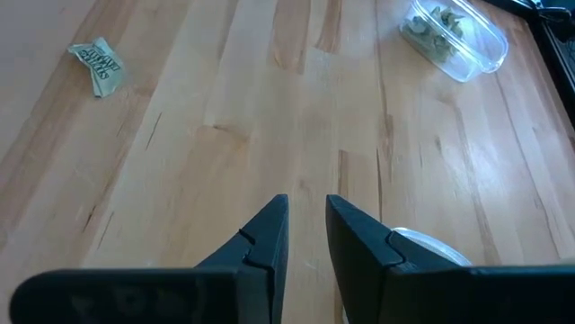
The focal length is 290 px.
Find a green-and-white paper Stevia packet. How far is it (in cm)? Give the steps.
Pixel: (94, 54)
Opposite edges: (87, 44), (115, 89)
Size in the image = sqrt((115 - 87)**2 + (89 - 44)**2) = 53 px
Real size ~ 4.6 cm
Distance = focal length * real size / size in the image = 290 * 4.6 / 53 = 25.2 cm
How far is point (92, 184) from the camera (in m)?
0.206
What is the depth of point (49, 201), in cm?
19.3
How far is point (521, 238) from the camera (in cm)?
31.5
